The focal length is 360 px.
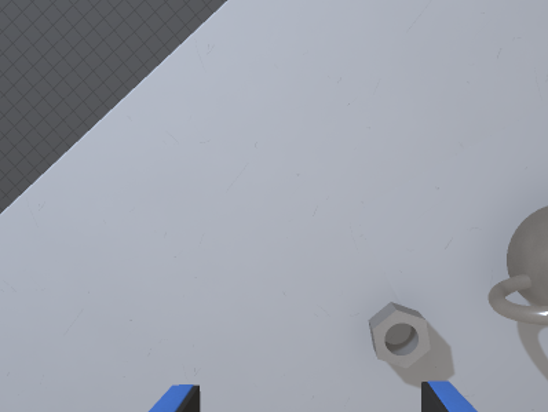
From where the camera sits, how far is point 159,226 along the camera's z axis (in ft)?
0.919

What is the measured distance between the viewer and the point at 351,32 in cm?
26.1

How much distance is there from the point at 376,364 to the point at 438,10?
10.29 inches

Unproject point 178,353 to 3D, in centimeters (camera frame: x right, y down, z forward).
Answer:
(-7.4, 11.7, 28.0)

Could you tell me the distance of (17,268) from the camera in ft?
0.962

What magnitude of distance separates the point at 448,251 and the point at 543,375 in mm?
125

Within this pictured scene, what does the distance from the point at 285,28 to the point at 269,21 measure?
0.041 feet

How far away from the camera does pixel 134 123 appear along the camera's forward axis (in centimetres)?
28.1

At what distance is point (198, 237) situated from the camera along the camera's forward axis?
277 millimetres

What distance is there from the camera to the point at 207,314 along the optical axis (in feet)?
0.908

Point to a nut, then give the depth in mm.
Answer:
(405, 347), 249 mm

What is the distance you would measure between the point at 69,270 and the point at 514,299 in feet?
1.112

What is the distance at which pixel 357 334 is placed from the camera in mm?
263

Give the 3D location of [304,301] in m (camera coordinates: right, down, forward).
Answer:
(0.024, 0.074, 0.268)

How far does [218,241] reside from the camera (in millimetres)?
275
